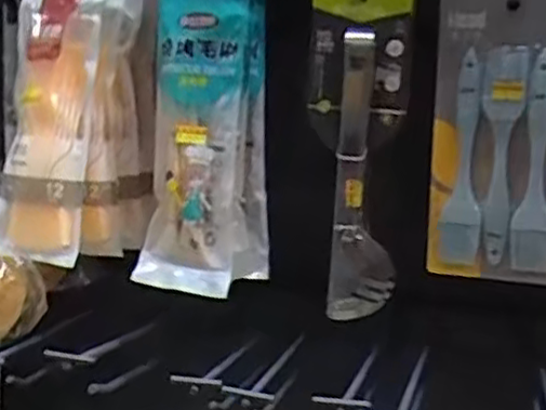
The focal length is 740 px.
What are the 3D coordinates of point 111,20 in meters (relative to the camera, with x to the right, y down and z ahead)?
(-0.121, -0.139, 0.566)

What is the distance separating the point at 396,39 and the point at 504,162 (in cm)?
13.1

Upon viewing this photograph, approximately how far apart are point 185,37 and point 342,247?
20.3 centimetres

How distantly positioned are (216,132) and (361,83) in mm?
118

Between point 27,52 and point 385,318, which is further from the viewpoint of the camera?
point 385,318

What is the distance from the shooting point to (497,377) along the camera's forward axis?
0.850 m

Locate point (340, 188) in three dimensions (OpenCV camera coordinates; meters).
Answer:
(0.053, -0.013, 0.591)

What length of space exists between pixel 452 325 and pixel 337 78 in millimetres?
360

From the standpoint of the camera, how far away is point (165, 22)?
22.26 inches

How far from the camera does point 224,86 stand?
1.800 ft

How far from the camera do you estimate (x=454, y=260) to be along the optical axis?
60.5cm

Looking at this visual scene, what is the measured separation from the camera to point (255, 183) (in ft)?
1.979

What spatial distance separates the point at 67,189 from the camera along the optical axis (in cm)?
55.1

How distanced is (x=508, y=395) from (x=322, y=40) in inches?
20.31

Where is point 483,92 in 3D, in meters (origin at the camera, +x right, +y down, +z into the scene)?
(0.165, -0.088, 0.578)

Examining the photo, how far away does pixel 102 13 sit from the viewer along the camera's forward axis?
55.7 cm

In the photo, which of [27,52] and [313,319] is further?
[313,319]

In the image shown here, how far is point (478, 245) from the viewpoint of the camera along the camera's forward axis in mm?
598

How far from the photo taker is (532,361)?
81.6cm

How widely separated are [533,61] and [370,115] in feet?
0.430
